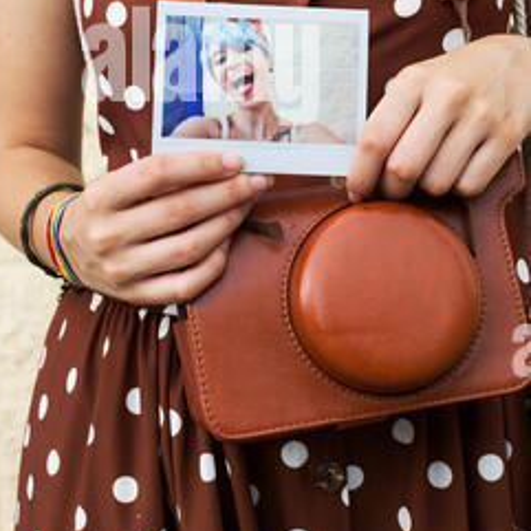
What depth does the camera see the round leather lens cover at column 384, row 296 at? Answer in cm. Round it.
88
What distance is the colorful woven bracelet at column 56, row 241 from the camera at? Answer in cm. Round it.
100
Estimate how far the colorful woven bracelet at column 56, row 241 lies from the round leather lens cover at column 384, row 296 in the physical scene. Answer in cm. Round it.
21
